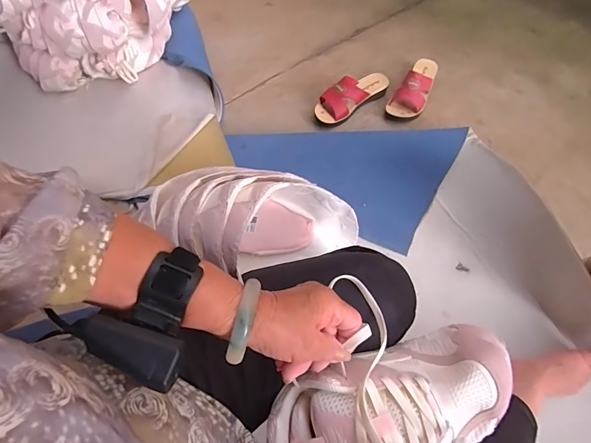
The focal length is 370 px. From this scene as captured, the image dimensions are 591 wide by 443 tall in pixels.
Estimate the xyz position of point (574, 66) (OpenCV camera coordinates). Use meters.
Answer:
(0.758, -0.419, 1.013)

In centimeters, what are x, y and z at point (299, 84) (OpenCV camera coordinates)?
(1.1, -38.1, 104.3)

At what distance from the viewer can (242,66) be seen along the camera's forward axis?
1077 millimetres

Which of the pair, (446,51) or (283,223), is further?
(446,51)

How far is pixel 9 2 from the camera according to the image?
0.811 m

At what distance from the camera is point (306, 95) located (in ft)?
3.361

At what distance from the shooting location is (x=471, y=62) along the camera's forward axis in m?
1.050

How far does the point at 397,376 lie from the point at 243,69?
0.966 m

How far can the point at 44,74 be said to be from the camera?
99.7cm

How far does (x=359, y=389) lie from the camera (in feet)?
1.057

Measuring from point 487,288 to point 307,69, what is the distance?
73.5 cm

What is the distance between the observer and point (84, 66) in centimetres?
101.6

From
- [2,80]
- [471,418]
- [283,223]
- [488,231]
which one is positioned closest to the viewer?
[471,418]

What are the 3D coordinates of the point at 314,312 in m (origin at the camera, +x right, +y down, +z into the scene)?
(0.015, 0.071, 0.290)

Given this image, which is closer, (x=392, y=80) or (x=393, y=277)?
(x=393, y=277)

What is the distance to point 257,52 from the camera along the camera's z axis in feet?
3.576

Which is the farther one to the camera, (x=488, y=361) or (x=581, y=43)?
(x=581, y=43)

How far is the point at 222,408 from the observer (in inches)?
13.32

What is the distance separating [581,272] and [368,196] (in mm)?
419

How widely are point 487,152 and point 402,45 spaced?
43.7 centimetres

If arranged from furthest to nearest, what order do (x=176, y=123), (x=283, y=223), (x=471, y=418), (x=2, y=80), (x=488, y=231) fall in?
(x=2, y=80) > (x=176, y=123) > (x=488, y=231) > (x=283, y=223) > (x=471, y=418)

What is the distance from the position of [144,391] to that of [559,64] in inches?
49.14

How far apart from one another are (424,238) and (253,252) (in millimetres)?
444
